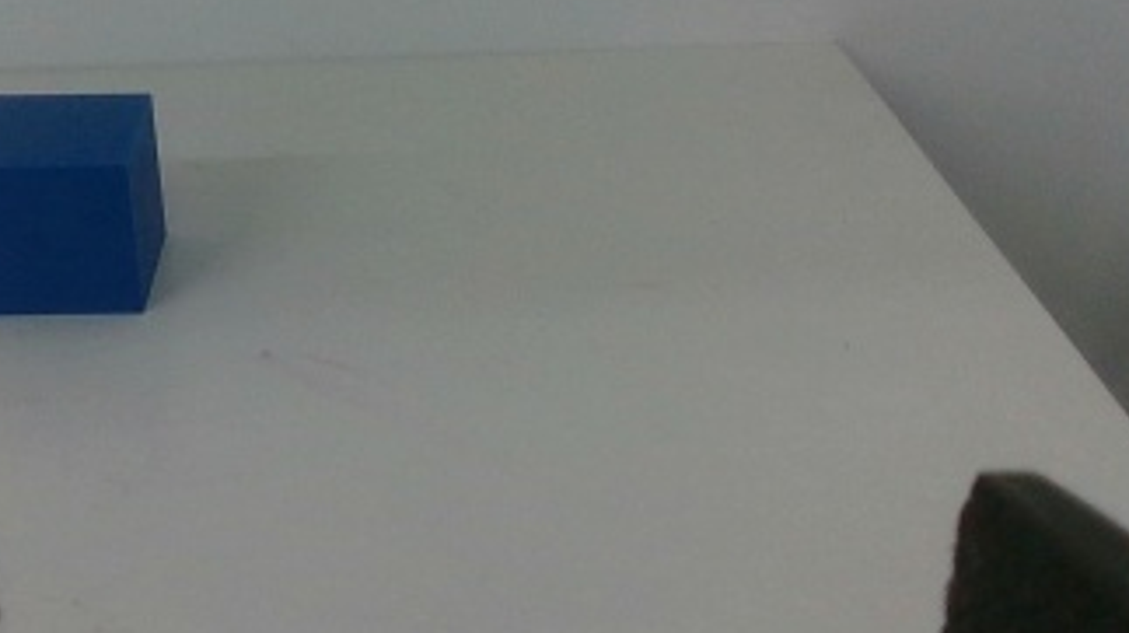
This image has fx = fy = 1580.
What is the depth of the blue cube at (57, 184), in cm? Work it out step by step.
Physical span ≈ 6.9 cm
Edges: (55, 94), (60, 311)
Span in the image = √((60 - 55)² + (311 - 94)²) = 217 px
Depth = focal length · physical span / span in the image = 1580 · 6.9 / 217 = 50.2 cm
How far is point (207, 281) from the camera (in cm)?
49.2
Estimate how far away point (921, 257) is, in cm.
48.8
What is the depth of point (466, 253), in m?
0.502
